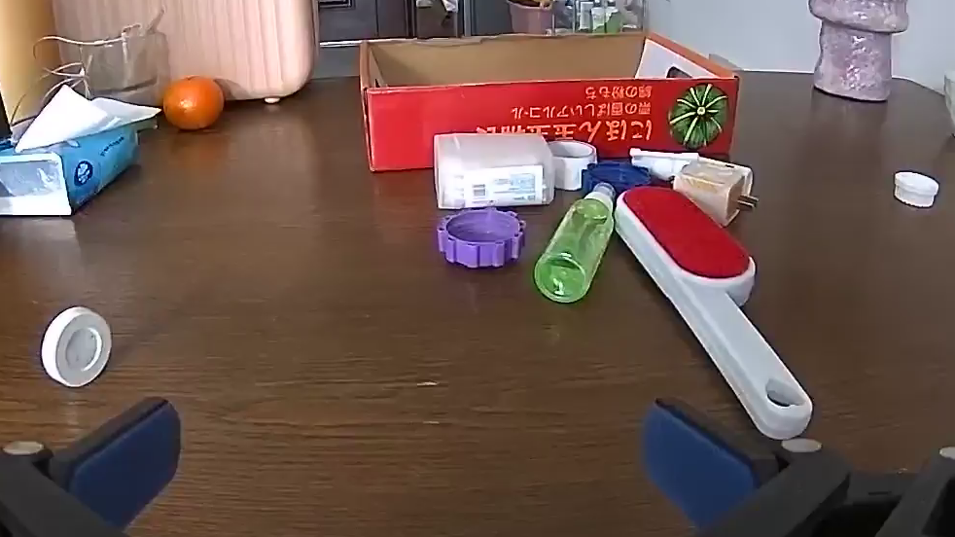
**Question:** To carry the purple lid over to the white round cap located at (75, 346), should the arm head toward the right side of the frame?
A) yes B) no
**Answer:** B

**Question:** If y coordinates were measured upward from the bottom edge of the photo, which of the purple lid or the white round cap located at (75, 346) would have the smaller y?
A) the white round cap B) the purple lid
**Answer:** A

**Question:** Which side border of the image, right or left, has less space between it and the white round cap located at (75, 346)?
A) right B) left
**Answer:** B

